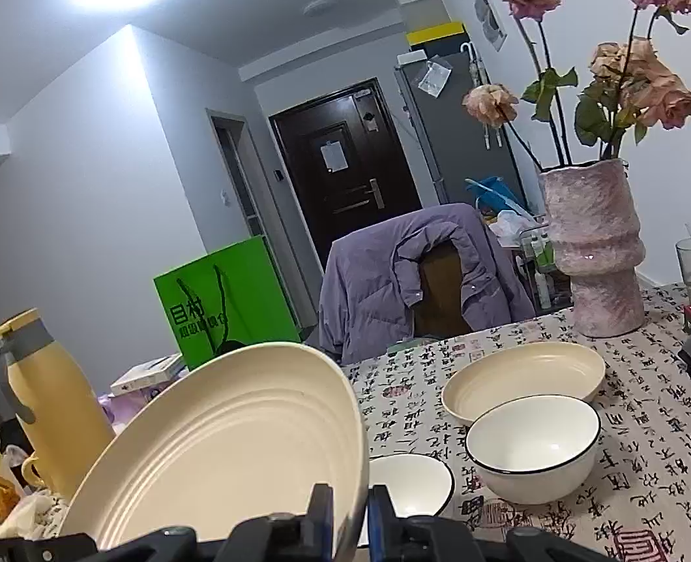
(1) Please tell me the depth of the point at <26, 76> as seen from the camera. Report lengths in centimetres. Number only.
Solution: 268.6
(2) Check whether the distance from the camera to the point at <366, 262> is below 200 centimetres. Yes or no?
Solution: yes
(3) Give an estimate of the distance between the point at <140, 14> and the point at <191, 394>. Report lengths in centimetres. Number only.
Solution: 341.5
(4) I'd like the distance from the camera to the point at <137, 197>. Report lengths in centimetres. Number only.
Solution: 297.5
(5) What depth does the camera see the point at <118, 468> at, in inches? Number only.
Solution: 8.9
